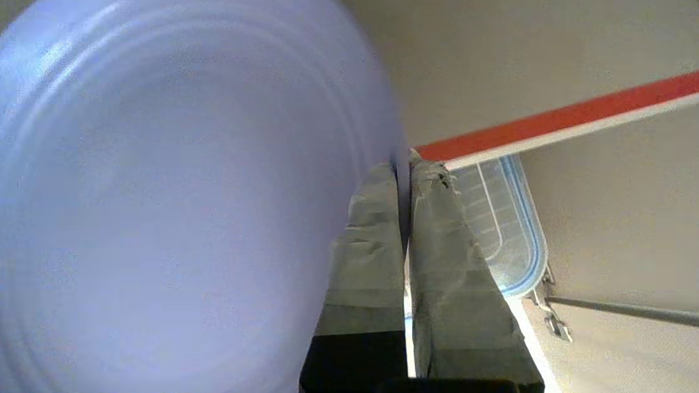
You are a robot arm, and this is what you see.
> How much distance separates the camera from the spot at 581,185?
29.6 cm
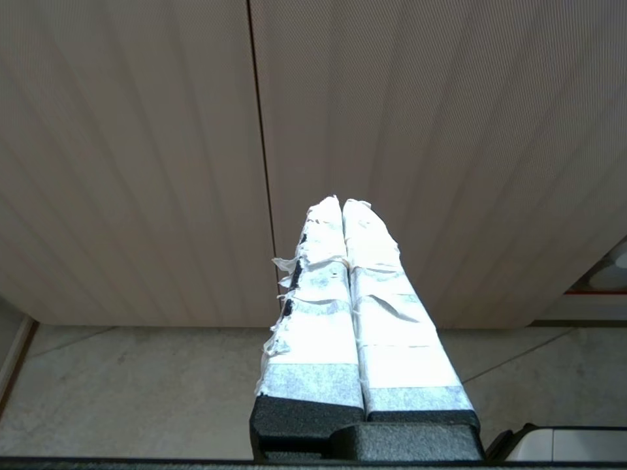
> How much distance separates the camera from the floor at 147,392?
71.4 cm
